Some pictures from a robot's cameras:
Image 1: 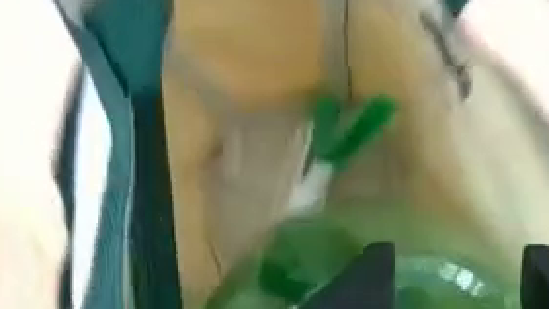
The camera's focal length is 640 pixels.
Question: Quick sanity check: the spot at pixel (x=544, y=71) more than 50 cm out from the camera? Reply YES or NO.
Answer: NO

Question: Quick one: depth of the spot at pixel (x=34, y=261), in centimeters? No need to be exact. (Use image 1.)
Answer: 29

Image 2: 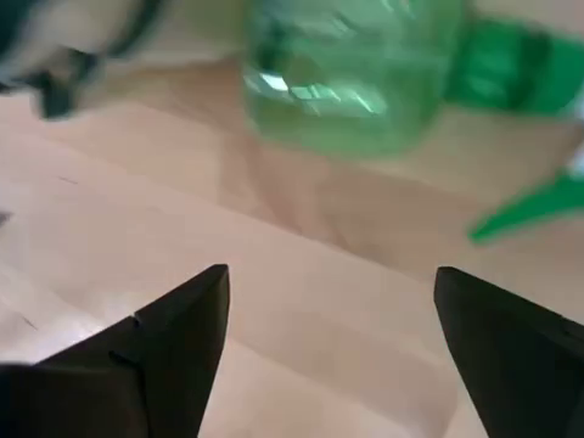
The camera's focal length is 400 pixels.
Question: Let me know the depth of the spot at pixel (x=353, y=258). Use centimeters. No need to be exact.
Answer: 22

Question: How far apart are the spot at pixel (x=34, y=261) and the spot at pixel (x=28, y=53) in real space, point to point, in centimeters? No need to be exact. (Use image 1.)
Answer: 10

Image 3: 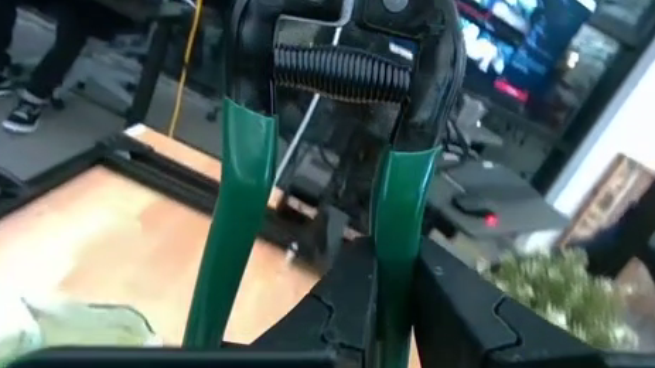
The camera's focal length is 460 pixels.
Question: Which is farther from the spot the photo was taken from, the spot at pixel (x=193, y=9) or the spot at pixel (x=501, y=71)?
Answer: spot at pixel (x=193, y=9)

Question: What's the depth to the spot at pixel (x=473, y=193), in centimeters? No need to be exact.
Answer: 108

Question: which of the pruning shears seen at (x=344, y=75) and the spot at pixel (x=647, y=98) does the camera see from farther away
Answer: spot at pixel (x=647, y=98)

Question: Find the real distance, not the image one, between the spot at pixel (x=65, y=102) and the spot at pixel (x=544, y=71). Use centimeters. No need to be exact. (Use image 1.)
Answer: 23

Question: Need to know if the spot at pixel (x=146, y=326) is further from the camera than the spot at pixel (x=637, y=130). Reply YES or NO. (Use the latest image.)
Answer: NO

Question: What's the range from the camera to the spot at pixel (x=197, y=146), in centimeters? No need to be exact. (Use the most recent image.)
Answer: 281

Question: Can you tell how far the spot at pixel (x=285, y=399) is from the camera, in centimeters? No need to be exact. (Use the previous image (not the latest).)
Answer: 26

